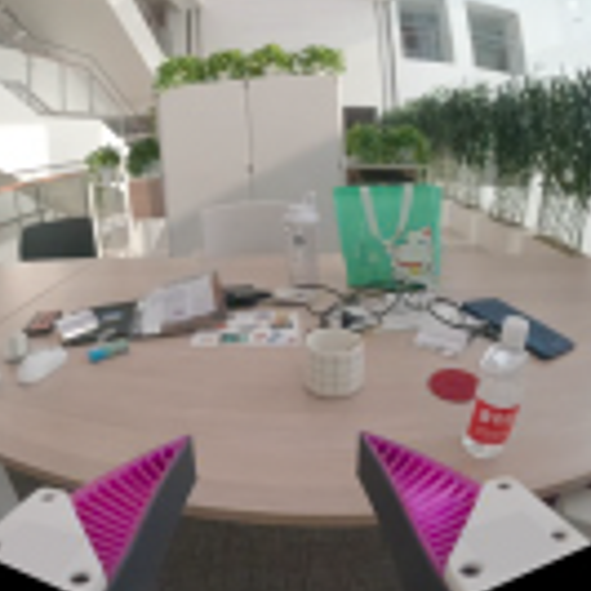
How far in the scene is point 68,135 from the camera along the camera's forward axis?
4.287 m

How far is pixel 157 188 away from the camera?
3.159m

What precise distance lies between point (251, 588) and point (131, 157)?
336.3 cm

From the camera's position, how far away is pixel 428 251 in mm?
882

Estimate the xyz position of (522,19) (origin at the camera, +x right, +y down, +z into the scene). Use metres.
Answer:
(3.581, -4.214, 3.960)

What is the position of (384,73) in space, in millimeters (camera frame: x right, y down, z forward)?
(1609, -3902, 5919)

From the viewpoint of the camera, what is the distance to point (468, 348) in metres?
0.661

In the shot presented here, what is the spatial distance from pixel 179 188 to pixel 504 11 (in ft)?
19.363

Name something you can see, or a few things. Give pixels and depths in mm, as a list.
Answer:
- red label [495, 424]: 383 mm
- long oval wooden table [224, 419]: 506 mm
- white cup [335, 362]: 525 mm

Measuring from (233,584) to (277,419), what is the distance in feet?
3.261

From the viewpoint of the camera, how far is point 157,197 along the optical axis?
318.4 cm

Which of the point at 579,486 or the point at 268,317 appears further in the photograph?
the point at 268,317

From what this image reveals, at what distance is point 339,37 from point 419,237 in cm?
664.1

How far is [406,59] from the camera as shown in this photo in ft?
18.205

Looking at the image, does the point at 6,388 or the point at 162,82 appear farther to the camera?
the point at 162,82

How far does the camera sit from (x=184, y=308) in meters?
0.820

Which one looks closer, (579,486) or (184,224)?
(579,486)

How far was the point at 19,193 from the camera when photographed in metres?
3.554
